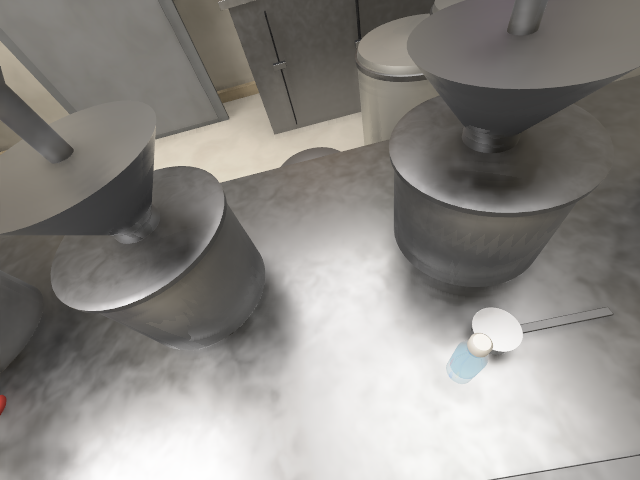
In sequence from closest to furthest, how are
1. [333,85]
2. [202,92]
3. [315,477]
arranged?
[315,477], [333,85], [202,92]

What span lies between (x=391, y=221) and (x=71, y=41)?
10.810 feet

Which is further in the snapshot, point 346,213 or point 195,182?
point 346,213

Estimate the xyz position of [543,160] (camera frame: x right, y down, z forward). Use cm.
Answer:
(43.2, -15.4, 56.6)

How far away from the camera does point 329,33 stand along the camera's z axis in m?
2.303

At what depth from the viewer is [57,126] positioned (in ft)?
2.016

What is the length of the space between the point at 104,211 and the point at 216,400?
20.37 inches

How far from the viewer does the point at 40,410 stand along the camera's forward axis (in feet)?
2.645

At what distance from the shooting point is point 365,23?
2.284 m

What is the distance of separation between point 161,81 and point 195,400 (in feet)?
10.315

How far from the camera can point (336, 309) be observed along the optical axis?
809 millimetres

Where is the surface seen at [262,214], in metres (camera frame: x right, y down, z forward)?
(-0.213, -0.094, 1.084)

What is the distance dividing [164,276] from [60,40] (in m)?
3.250

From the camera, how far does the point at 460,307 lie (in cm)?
74.7

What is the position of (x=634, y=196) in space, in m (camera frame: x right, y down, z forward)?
(0.894, -0.124, 0.833)

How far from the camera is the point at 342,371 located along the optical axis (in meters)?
0.713

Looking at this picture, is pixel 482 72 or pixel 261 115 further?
pixel 261 115

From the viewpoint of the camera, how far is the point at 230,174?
2.679 metres

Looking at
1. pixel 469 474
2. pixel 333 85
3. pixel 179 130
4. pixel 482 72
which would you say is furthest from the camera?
pixel 179 130

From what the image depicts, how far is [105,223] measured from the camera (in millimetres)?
535

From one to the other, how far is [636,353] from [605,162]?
418mm

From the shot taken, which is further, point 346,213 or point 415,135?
point 346,213

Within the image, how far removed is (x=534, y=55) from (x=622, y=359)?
0.645 m
